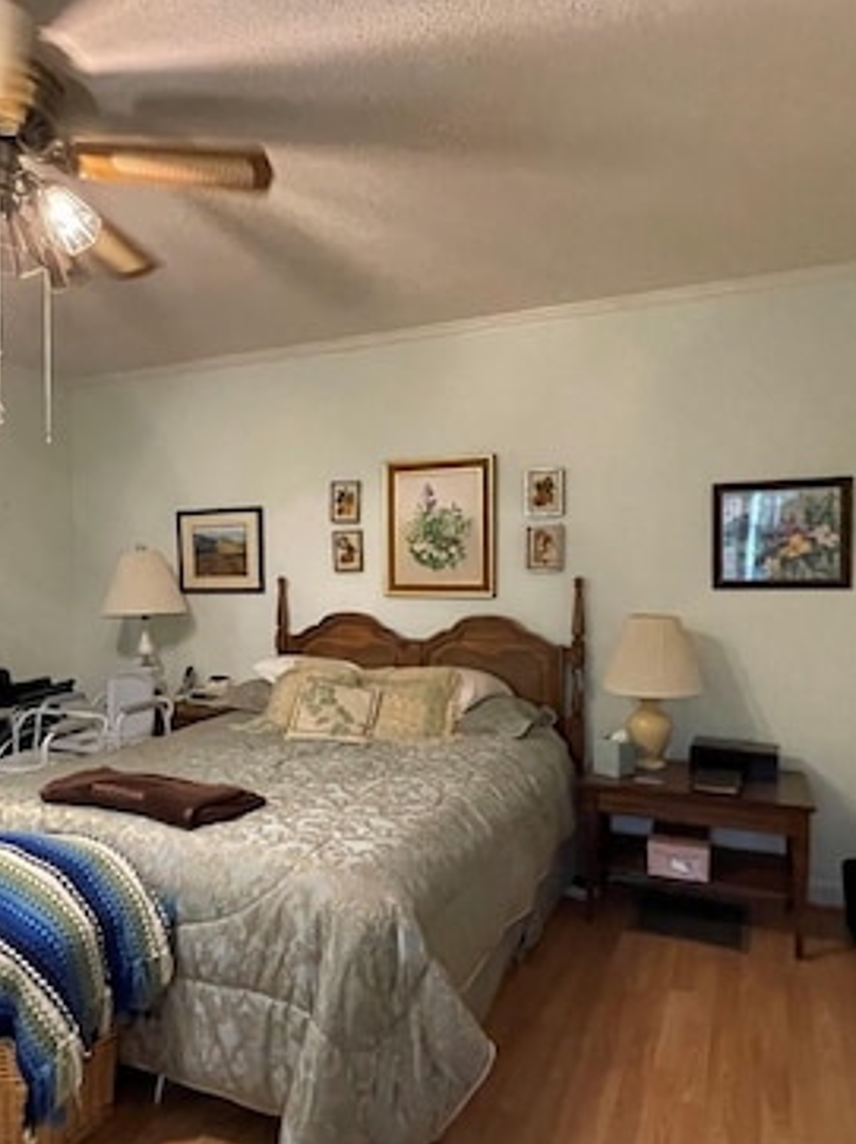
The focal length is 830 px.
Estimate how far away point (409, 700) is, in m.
3.398
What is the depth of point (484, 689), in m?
3.596
